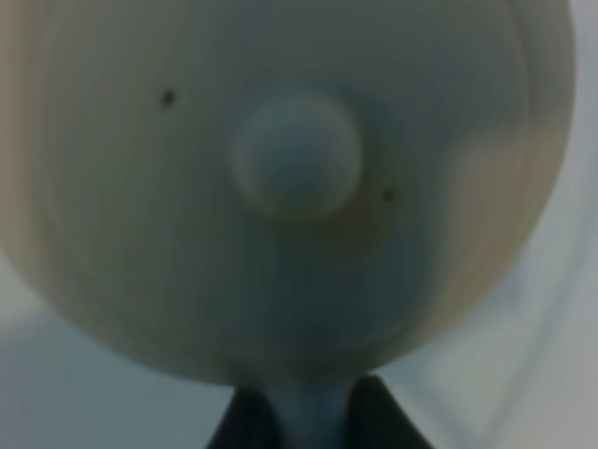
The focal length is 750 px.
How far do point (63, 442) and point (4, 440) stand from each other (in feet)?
0.042

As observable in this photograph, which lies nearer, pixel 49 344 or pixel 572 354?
pixel 49 344

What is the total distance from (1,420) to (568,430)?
0.650ft

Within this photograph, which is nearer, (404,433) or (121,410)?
(404,433)

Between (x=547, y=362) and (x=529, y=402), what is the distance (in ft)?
0.051

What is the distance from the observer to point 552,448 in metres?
0.269

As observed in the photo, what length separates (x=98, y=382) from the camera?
170 millimetres

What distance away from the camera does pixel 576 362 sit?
275 mm

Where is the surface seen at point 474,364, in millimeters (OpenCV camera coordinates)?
(57, 45, 248)

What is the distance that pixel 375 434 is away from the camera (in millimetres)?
96

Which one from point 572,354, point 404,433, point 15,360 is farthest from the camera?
point 572,354

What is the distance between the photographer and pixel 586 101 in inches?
10.88

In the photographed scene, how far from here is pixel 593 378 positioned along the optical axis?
11.05 inches

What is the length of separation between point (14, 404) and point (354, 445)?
0.091 m

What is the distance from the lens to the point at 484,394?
251 millimetres

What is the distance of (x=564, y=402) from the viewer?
273mm

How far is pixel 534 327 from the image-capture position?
0.263m

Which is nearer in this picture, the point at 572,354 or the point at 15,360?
the point at 15,360

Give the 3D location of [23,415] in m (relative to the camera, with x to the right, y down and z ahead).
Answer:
(-0.060, 0.041, 0.162)

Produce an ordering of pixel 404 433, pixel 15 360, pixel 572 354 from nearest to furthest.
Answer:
1. pixel 404 433
2. pixel 15 360
3. pixel 572 354

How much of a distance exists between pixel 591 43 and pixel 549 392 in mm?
125

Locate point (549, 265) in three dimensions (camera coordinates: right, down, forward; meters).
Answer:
(0.087, 0.014, 0.266)
